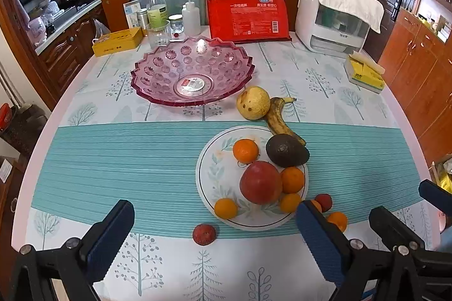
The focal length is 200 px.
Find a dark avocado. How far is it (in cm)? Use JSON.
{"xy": [285, 151], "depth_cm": 31.3}
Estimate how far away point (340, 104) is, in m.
0.429
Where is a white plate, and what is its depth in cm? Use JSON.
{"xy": [218, 173], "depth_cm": 33.9}
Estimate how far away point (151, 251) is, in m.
0.265
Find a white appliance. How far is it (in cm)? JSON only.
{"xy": [327, 31], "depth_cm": 47.1}
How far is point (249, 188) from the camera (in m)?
0.271
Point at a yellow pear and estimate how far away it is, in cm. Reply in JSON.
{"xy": [254, 101], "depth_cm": 34.6}
